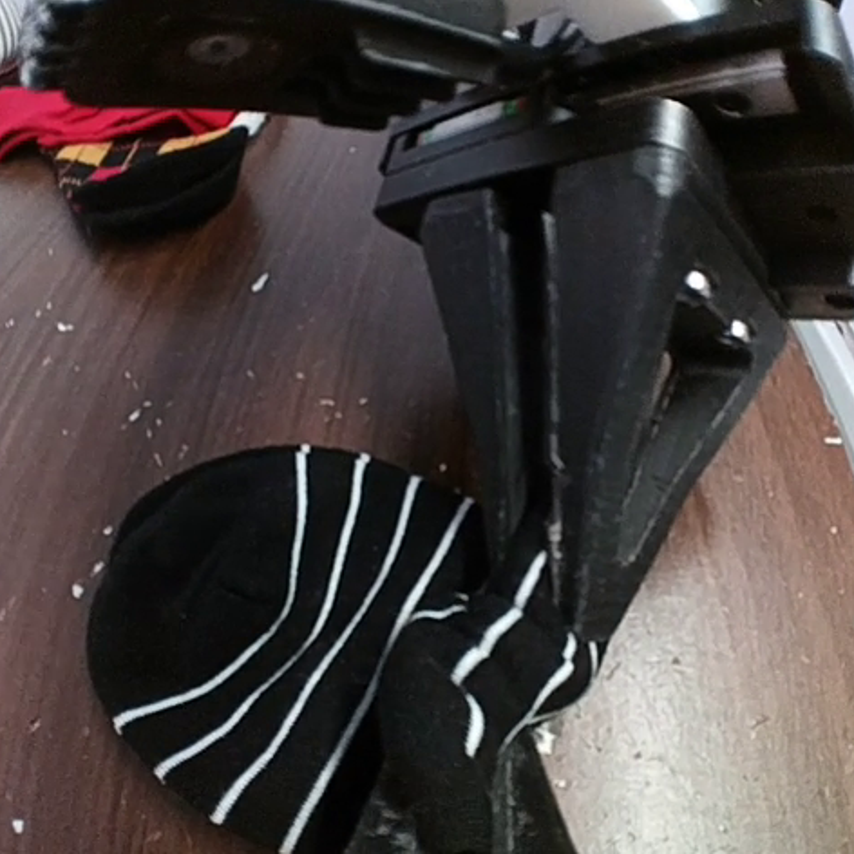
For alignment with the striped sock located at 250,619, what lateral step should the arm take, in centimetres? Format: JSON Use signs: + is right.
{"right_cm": -4.1}

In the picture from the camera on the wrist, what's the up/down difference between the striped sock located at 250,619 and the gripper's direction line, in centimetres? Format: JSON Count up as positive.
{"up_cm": 0.9}

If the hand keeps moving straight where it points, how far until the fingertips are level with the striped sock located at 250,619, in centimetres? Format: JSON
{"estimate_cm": 2.1}

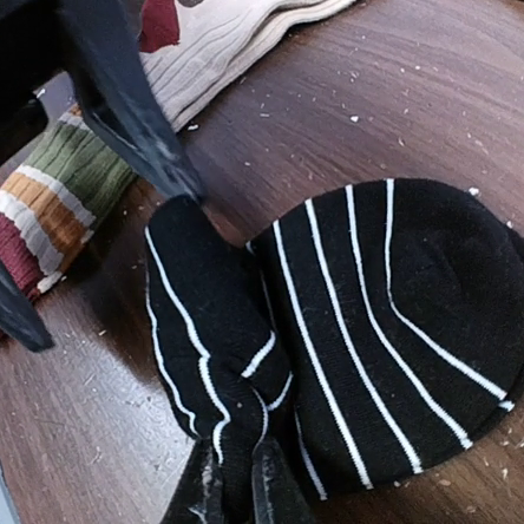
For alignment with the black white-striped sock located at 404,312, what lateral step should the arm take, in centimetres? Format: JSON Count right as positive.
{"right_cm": 4.2}

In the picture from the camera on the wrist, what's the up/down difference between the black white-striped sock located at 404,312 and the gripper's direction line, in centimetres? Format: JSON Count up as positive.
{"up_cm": 3.2}

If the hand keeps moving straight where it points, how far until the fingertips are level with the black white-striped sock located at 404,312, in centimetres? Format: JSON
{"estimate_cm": 1.6}

